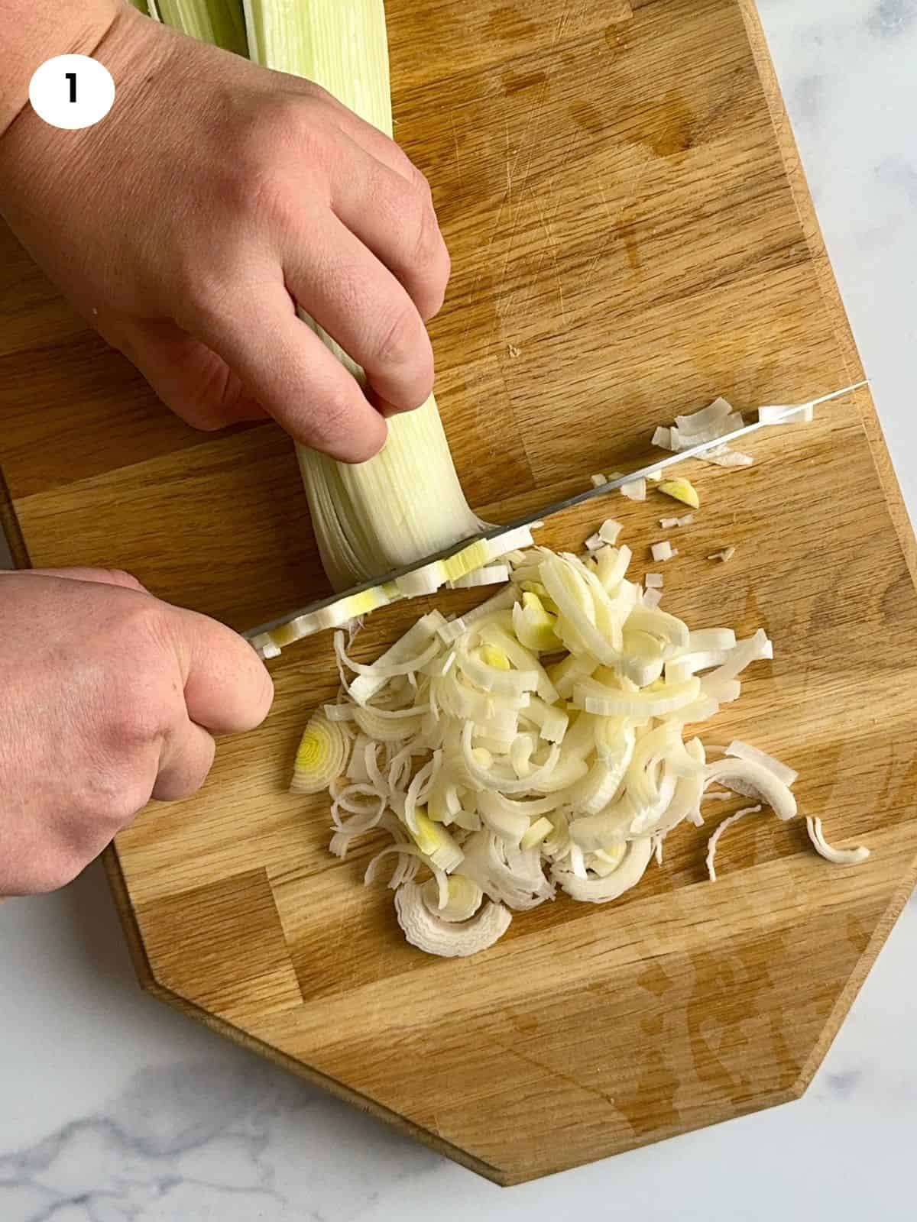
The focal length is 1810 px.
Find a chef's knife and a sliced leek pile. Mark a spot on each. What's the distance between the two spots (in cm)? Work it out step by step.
Chef's knife: at (532, 518), depth ≈ 54.9 cm
Sliced leek pile: at (537, 745), depth ≈ 56.1 cm
Offset in the image plane ≈ 7.0 cm
Depth offset = 56.1 - 54.9 = 1.2 cm
Distance = √(offset in the image plane² + depth offset²) = √(7.0² + 1.2²) = 7.1 cm
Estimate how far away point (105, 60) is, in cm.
49.7
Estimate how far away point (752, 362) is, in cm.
56.6
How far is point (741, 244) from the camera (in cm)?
56.6
